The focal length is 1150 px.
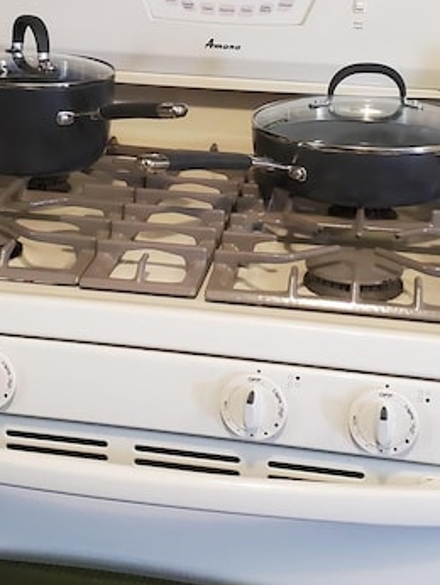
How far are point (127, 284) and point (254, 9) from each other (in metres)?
0.59

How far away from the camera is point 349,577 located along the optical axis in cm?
114

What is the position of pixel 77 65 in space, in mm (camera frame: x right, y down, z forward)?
(-178, -284, 1411)

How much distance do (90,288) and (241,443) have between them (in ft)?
0.68

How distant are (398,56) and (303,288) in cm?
52

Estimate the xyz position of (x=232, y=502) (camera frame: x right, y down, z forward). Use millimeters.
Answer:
(11, 191, 1089)

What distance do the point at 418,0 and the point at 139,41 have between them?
1.26 feet

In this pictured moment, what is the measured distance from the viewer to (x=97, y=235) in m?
1.23

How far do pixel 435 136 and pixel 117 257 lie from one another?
16.3 inches

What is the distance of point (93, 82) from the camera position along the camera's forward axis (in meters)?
1.34

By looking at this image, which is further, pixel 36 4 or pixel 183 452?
pixel 36 4

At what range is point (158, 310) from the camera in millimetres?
1087

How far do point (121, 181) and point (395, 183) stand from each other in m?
0.34

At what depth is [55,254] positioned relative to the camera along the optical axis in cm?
124

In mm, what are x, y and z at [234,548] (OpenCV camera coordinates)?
(13, 243, 1143)

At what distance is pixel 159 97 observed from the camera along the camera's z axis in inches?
63.7

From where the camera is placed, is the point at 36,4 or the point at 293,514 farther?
the point at 36,4

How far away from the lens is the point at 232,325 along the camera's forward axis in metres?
1.08

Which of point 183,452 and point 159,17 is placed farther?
point 159,17

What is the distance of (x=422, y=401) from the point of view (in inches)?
41.8

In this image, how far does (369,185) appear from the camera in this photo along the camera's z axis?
4.16ft
